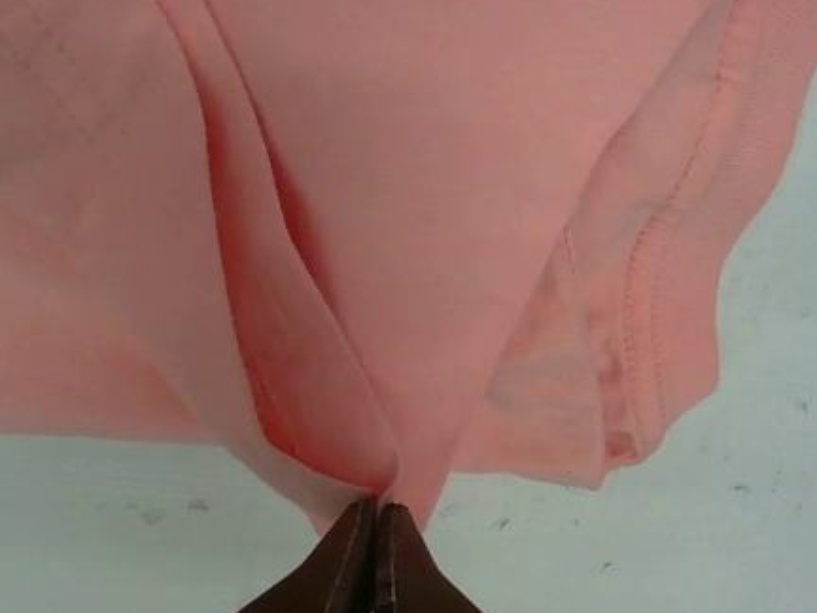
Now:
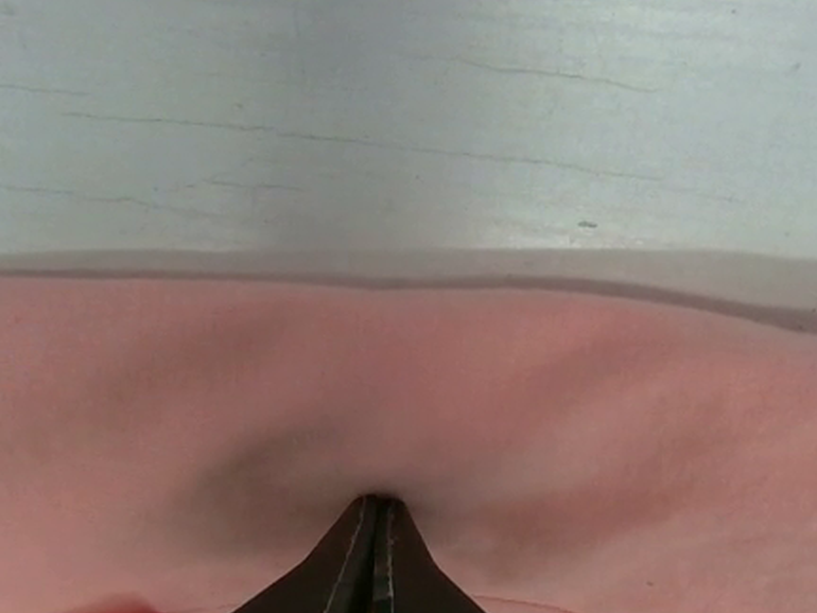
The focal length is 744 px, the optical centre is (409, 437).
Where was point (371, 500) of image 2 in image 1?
moved
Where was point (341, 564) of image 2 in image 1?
on the gripper
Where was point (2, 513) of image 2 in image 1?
out of view
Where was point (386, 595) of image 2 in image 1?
on the gripper
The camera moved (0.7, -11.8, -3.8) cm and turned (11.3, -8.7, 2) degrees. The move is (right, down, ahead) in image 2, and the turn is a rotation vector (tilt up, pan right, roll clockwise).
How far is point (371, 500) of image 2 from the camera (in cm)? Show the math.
In image 1: it moved, so can't triangulate
Estimated depth ~ 14.5 cm
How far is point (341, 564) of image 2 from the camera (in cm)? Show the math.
In image 1: it moves with the camera, so can't triangulate
Estimated depth ~ 10.7 cm
